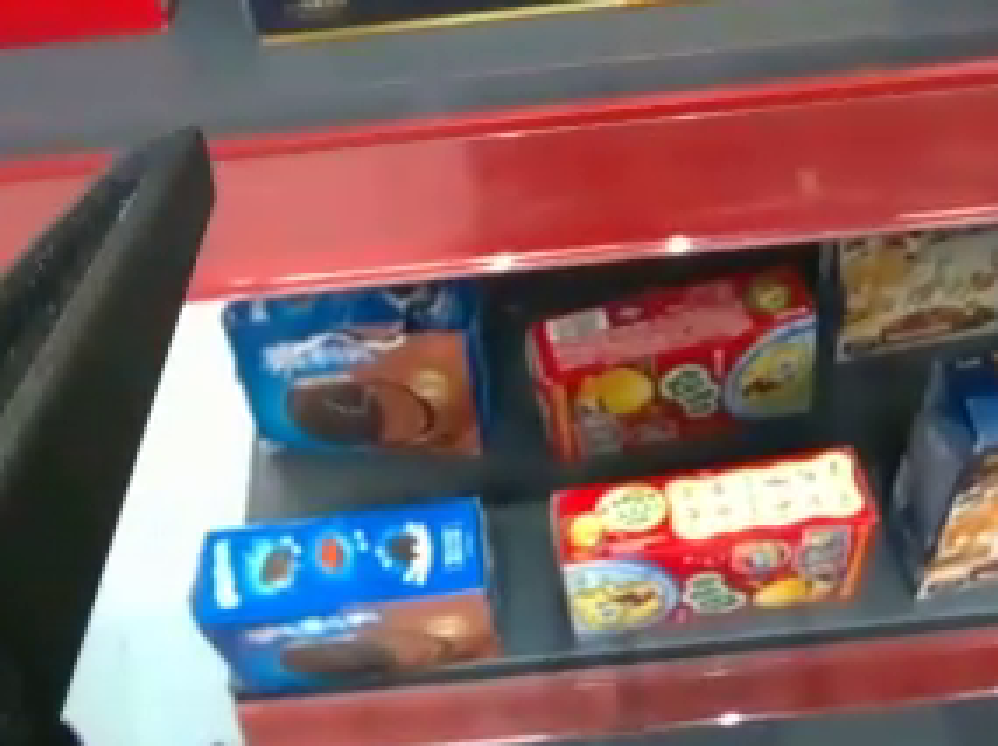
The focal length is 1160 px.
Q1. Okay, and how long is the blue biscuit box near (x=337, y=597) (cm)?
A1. 12.7 cm.

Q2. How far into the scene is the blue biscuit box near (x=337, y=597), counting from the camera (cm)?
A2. Roughly 49.5 cm from the viewpoint.

